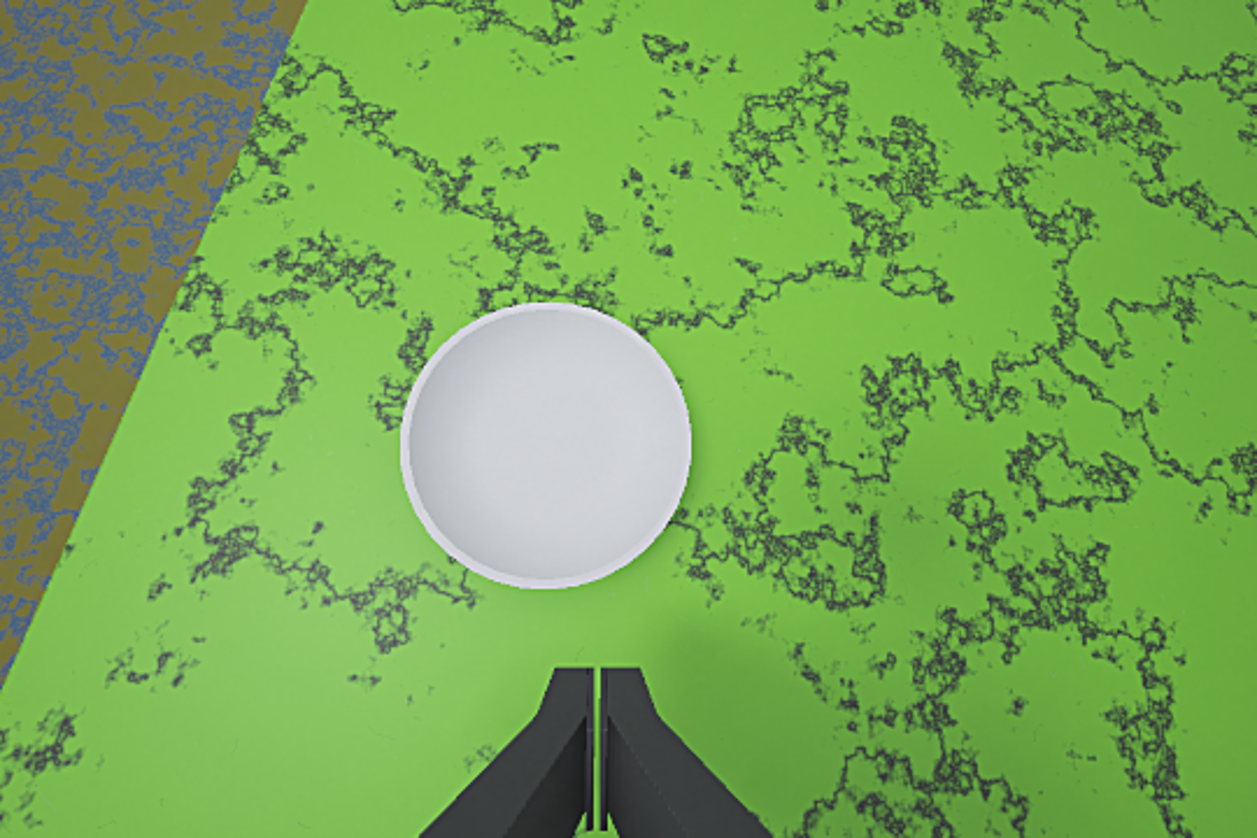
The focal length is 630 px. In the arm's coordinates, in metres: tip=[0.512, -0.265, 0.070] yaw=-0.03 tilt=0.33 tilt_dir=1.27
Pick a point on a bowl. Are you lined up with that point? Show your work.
Bowl: pixel (545, 445)
Where the gripper would land: (572, 653)
Gap right in the image ~ -0.012 m
Gap up in the image ~ 0.073 m
Image right, in the arm's axes = (cos(yaw), sin(yaw)) = (cos(-0.03), sin(-0.03)) = (1.000, -0.030)
Image up, in the arm's axes = (-sin(yaw), cos(yaw)) = (0.030, 1.000)
Move = gap right * image right + gap up * image up = -0.012 * (1.000, -0.030) + 0.073 * (0.030, 1.000) = (-0.010, 0.073) m
New position = tip + move = (0.512, -0.265) + (-0.010, 0.073) = (0.502, -0.192) m
Length of the move = sqrt((-0.010)**2 + 0.073**2) = 0.074 m
Lined up (within 0.02 m)? 0.074 >= 0.02, so no
